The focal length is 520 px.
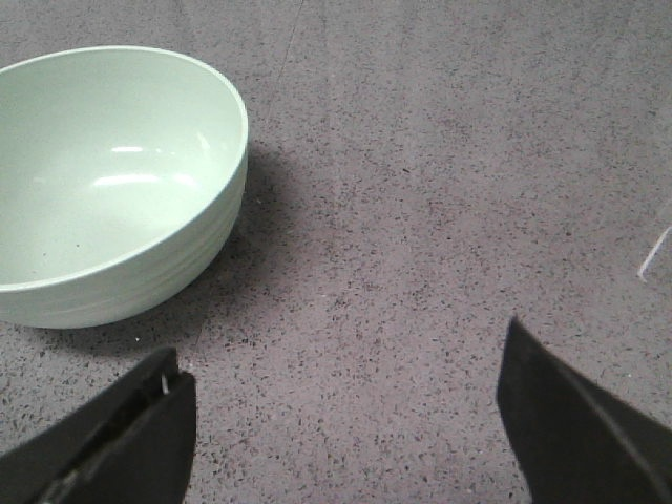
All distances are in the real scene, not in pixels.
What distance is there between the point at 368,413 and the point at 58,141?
27.7 cm

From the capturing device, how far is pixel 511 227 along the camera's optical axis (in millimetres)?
363

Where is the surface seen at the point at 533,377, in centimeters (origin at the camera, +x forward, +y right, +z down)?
(9.6, 3.7, 2.5)

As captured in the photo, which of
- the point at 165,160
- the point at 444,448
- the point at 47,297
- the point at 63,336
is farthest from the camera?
the point at 165,160

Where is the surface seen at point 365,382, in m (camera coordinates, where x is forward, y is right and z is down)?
(0.291, 0.019, 0.080)

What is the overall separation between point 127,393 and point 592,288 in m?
0.310

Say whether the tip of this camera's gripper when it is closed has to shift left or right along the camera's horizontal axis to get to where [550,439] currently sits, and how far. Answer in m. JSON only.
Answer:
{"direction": "right", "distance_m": 0.035}

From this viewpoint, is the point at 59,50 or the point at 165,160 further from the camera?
the point at 59,50

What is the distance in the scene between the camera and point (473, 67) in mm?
494

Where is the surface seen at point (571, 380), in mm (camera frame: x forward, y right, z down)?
(91, 42, 24)

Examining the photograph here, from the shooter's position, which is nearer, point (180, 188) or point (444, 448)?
point (444, 448)

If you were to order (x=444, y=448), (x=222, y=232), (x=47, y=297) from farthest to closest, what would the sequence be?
(x=222, y=232) → (x=444, y=448) → (x=47, y=297)

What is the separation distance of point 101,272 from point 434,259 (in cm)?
20.7

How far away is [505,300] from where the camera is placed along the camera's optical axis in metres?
0.324

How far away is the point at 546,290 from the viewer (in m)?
0.329

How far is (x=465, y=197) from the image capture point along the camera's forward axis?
383 millimetres

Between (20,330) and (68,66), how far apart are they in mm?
172

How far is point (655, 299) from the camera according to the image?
322mm

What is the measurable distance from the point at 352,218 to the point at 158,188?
14.3cm

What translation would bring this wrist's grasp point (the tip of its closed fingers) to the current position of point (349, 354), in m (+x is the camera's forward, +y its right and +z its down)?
(0.186, 0.007, 0.035)

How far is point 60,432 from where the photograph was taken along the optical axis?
0.262 feet

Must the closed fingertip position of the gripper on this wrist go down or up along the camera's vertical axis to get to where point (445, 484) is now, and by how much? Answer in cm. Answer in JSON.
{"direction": "down", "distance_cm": 8.8}

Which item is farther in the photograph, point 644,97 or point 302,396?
point 644,97

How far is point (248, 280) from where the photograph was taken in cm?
33.8

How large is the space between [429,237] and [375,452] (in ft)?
0.494

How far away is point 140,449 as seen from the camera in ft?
0.293

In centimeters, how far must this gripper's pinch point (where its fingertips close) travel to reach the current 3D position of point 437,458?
17.5
